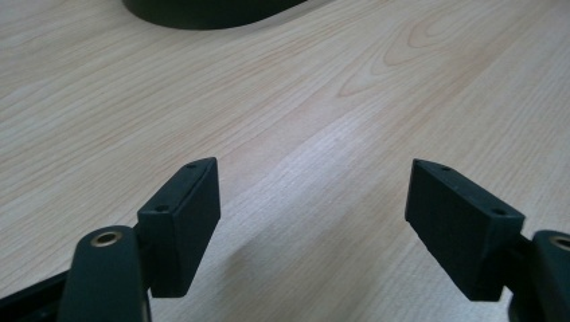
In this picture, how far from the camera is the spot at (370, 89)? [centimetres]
around 17.5 centimetres
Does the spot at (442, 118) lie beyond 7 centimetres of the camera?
yes
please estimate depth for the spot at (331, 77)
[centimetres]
around 18.1 centimetres
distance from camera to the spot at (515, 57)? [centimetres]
around 19.7 centimetres
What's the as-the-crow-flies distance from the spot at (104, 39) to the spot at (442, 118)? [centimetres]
around 22.4 centimetres
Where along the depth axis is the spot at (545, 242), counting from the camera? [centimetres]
around 6.1 centimetres
